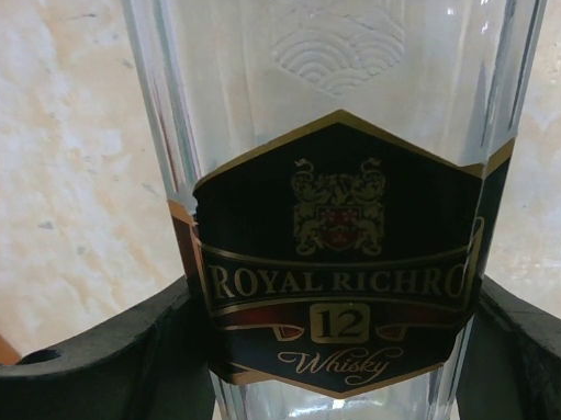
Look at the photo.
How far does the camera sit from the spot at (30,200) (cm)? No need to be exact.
~29cm.

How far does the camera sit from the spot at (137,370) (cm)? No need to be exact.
~8cm.

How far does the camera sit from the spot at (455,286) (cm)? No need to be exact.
~9cm.

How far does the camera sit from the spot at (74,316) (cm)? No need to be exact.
~31cm.

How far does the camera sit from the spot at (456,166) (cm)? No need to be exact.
~8cm.

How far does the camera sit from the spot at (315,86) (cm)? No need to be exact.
~7cm.

